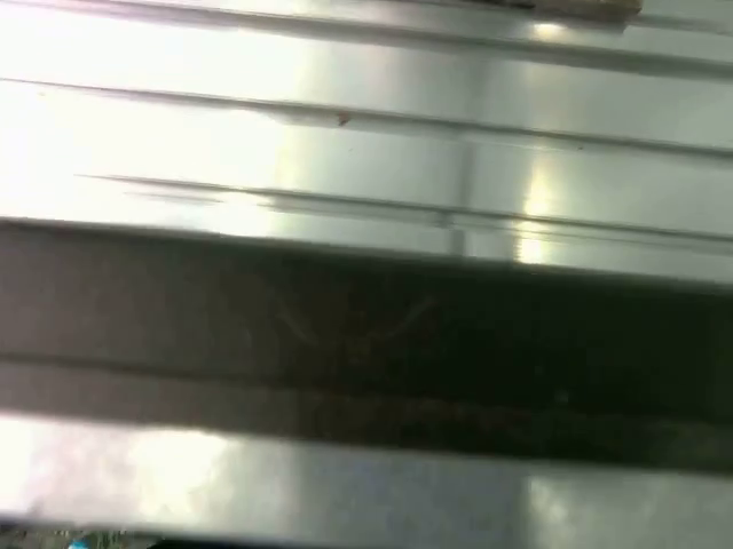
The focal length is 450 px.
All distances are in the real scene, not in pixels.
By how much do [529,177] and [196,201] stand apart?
0.503ft

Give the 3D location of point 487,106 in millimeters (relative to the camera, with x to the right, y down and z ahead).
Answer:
(56, -80, 209)

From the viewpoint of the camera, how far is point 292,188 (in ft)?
0.679

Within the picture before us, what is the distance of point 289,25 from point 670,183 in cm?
19.1

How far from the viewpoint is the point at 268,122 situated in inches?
8.17

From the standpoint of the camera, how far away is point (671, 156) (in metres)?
0.208

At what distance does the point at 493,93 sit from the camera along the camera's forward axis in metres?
0.209

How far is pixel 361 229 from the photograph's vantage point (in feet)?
0.676

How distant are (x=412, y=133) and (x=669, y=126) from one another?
0.392ft

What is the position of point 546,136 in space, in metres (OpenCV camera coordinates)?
(0.084, -0.067, 0.209)

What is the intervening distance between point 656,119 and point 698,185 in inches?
1.42

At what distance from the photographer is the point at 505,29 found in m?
0.208

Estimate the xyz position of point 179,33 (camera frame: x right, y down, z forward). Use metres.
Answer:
(-0.086, -0.113, 0.206)

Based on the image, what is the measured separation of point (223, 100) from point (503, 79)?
0.130 meters

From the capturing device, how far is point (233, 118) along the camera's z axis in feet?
0.679

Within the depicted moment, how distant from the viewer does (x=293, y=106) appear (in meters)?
0.208

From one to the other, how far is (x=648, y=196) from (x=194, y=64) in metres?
0.218

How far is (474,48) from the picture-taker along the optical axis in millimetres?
209
